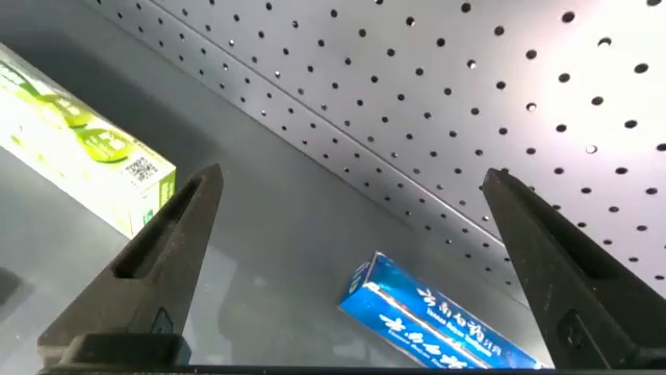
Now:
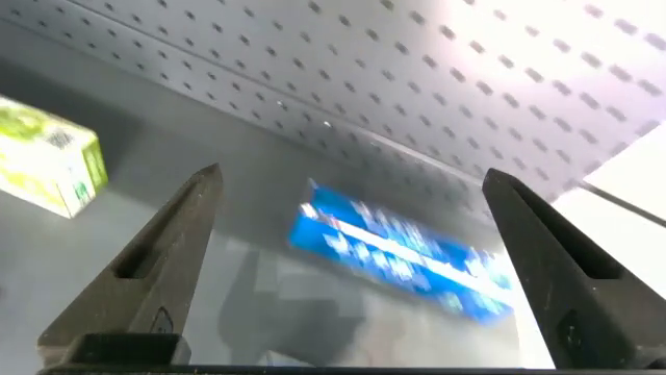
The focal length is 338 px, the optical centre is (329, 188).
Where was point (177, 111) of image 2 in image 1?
[249, 138]
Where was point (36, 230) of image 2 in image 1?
[98, 248]
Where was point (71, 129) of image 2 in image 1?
[153, 160]
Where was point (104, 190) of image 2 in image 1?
hidden
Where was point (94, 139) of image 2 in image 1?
[172, 171]
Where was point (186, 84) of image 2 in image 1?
[263, 113]
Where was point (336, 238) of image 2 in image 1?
[393, 321]
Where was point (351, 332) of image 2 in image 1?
out of view
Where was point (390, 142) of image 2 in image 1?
[462, 215]
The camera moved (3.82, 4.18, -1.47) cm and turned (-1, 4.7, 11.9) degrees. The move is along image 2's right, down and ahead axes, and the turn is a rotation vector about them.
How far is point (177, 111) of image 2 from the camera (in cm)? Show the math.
In image 1: (249, 138)
Lens distortion: small
Corrected for the turn = (249, 138) rotated by (1, -4.7, -11.9) degrees = (209, 152)
Disparity in y = 152 - 111 = 41 px
Pixels from centre = 152 - 188 = -36 px
Depth = (focal length · move down - pixels from centre · move ahead) / disparity = (338 · 4.18 - (-36) · (-1.47)) / 41 = (1412.84 - 52.92) / 41 = 1359.92 / 41 = 33.2 cm
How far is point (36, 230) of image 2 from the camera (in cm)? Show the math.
In image 1: (98, 248)
Lens distortion: small
Corrected for the turn = (98, 248) rotated by (1, -4.7, -11.9) degrees = (74, 297)
Disparity in y = 297 - 230 = 67 px
Pixels from centre = 297 - 188 = 109 px
Depth = (focal length · move down - pixels from centre · move ahead) / disparity = (338 · 4.18 - 109 · (-1.47)) / 67 = (1412.84 - (-160.23)) / 67 = 1573.07 / 67 = 23.5 cm
